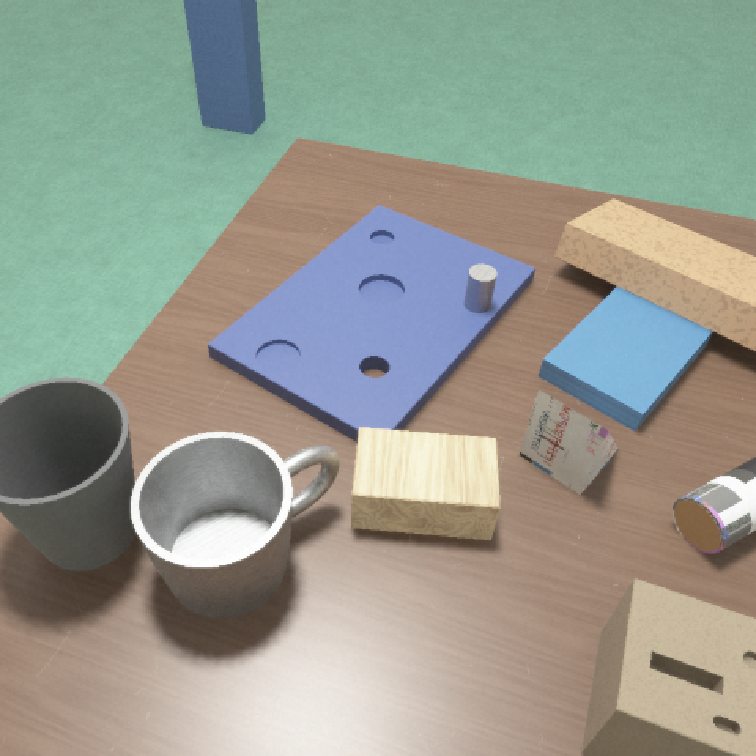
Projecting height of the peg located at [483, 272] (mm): 29 millimeters
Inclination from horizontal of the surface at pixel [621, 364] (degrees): 0 deg
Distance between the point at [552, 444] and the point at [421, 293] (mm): 163 millimeters
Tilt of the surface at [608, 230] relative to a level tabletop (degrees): 12 deg
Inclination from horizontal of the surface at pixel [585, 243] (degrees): 77 deg
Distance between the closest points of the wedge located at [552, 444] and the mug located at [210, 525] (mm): 116 millimeters
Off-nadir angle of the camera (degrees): 43 deg
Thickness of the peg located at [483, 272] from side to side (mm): 19 millimeters
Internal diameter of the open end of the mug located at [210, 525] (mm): 71 millimeters
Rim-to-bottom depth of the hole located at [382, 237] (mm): 5 millimeters
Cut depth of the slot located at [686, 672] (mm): 11 millimeters
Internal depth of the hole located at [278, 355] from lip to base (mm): 4 millimeters
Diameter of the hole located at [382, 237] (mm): 20 millimeters
